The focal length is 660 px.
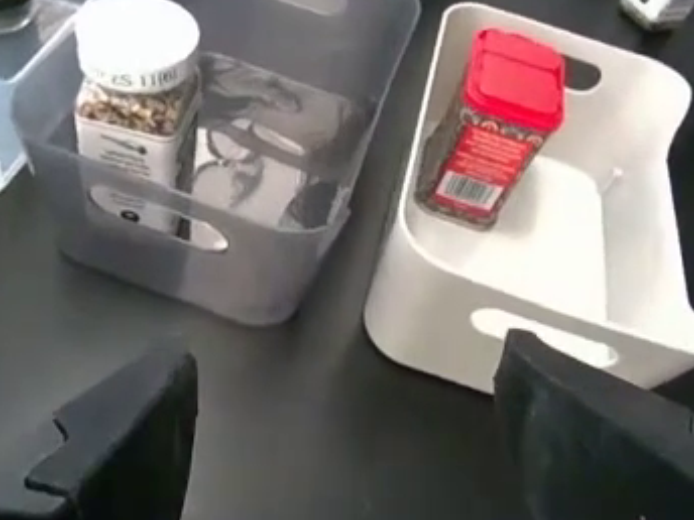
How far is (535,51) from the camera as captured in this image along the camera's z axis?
0.35m

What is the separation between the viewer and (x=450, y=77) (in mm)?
397

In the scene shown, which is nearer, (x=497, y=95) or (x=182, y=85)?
(x=182, y=85)

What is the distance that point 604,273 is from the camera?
0.38 m

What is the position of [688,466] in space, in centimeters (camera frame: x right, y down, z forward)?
(3.3, 2.0, 6.7)

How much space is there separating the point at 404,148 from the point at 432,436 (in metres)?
0.19

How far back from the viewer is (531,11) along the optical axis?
0.57 metres

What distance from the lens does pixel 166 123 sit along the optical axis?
254 millimetres

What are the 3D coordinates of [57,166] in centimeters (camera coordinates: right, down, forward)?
(-11.6, -3.8, 25.1)

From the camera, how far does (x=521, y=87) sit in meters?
0.33

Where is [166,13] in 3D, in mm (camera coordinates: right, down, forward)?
(-71, -97, 251)

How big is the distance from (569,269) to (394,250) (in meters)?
0.16

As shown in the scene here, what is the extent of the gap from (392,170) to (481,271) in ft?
0.28

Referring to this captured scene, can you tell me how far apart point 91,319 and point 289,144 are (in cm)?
16.3

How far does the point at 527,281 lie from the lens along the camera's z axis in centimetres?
37.9

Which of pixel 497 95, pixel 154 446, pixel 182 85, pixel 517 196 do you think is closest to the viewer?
pixel 154 446

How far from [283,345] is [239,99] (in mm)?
173

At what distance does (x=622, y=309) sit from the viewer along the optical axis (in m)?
0.35

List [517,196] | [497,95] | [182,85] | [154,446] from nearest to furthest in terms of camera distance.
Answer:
[154,446] → [182,85] → [497,95] → [517,196]

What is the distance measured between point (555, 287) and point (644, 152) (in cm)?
9.3

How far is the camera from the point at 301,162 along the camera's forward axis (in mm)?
390

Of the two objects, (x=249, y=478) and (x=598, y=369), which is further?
(x=249, y=478)

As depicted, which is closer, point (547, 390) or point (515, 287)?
point (547, 390)
